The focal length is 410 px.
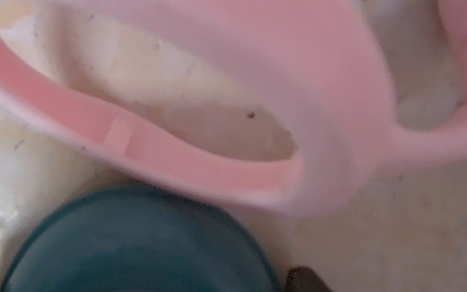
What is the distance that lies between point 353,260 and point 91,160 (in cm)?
6.7

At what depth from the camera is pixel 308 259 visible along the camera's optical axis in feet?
0.364

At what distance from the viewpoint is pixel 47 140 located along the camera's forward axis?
0.093 meters

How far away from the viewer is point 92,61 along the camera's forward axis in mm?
91

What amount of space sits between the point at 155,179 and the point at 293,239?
38 millimetres

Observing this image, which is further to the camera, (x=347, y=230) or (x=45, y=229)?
(x=347, y=230)

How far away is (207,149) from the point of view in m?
0.100

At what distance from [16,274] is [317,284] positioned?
66 mm

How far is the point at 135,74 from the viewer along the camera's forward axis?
0.307 feet

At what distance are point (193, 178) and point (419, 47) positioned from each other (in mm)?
61

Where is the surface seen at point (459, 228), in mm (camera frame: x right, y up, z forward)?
(52, -17, 117)

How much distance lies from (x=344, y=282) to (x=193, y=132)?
5.0cm

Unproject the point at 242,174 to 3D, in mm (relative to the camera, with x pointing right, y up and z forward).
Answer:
(1, -5, 96)

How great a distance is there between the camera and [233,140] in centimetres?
10.1

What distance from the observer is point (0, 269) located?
0.315ft

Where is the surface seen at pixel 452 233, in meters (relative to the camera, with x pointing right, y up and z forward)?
(0.050, -0.018, 0.117)

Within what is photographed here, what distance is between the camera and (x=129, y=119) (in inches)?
3.65

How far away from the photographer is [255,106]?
0.332 feet

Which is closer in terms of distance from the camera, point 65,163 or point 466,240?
point 65,163

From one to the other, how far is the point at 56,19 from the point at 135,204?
4.4 cm
